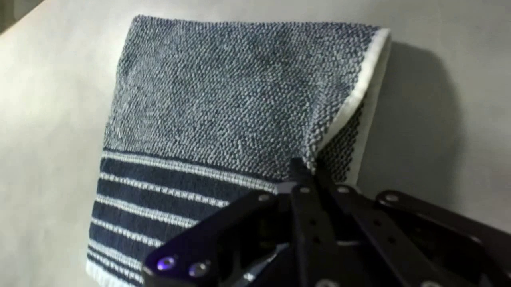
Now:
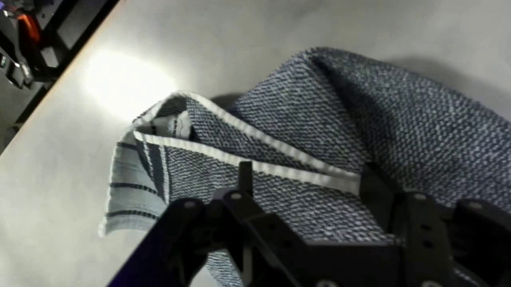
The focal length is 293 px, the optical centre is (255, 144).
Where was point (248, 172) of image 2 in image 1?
on the gripper
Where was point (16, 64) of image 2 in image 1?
out of view
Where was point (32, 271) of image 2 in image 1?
out of view
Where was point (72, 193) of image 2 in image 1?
[26, 84]
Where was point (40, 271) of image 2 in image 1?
out of view
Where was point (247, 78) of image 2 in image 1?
hidden
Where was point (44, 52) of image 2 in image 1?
out of view
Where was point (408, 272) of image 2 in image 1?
on the gripper
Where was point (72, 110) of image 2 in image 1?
[53, 14]
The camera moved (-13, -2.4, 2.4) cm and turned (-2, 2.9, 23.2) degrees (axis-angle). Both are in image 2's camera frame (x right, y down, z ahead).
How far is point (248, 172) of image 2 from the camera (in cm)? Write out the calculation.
In image 1: it moves with the camera, so can't triangulate
Estimated depth: about 14.7 cm
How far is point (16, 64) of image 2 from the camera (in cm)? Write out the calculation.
In image 1: out of view, so can't triangulate
Estimated depth: about 43.9 cm
